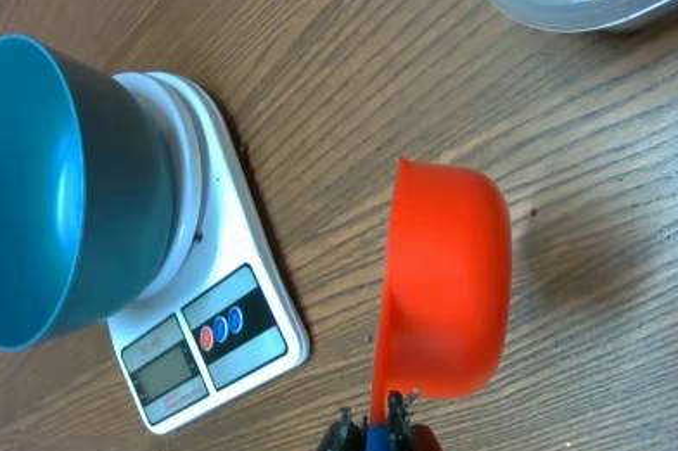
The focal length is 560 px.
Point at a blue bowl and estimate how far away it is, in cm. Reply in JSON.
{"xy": [57, 180], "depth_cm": 36.9}
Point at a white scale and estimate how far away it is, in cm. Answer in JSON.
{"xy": [211, 336], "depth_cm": 33.1}
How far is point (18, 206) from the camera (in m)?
0.363
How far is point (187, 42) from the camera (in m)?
0.374
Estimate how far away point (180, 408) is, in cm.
35.1
